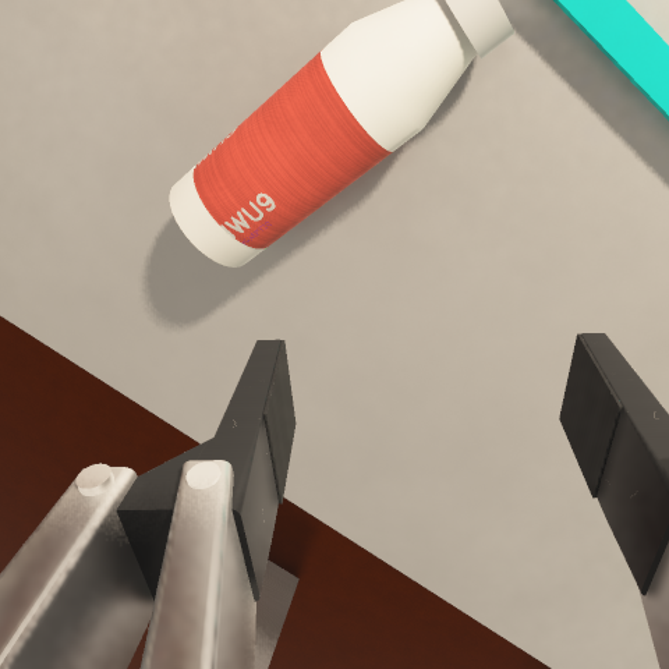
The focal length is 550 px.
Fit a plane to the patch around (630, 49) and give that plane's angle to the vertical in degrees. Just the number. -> 90
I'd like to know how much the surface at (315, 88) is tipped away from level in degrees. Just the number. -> 32
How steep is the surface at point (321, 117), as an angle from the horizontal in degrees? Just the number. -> 7
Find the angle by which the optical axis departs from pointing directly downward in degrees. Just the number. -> 31
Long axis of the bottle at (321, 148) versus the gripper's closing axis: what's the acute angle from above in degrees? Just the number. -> 36
